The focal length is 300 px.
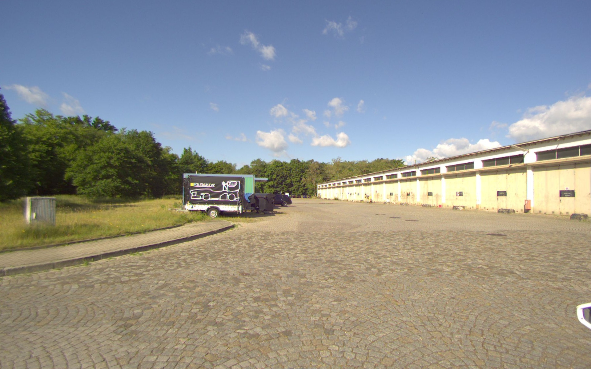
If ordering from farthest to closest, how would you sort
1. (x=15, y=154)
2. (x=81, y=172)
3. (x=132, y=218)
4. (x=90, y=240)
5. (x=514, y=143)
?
(x=81, y=172) > (x=15, y=154) > (x=514, y=143) > (x=132, y=218) > (x=90, y=240)

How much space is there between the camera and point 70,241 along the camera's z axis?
829 cm

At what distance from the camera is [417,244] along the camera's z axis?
8705 millimetres

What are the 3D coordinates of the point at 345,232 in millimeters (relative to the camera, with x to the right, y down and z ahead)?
(1799, 1656, 11328)

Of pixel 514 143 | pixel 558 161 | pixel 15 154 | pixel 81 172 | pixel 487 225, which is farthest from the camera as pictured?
pixel 81 172

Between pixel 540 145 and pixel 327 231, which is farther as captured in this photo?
pixel 540 145

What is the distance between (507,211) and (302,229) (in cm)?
2025

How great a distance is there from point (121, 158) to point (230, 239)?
1649 inches

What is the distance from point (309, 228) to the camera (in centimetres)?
1261

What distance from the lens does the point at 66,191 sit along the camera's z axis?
186ft

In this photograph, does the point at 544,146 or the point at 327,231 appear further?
the point at 544,146

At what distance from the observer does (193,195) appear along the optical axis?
56.3ft

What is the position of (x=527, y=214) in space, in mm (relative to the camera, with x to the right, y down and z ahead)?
(15799, 1820, 20809)

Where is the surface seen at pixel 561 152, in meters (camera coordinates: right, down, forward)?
(22.17, -2.75, 25.43)

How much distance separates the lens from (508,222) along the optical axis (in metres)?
16.1

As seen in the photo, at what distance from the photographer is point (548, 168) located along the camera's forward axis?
23244 millimetres

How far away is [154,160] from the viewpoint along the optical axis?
5837 centimetres

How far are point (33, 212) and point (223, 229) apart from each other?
5.97 m

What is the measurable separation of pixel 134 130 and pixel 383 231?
58.6m

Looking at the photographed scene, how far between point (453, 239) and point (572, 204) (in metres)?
18.8

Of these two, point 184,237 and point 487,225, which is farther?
point 487,225

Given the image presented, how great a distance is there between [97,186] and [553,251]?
48.4 m

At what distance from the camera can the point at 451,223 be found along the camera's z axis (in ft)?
48.7
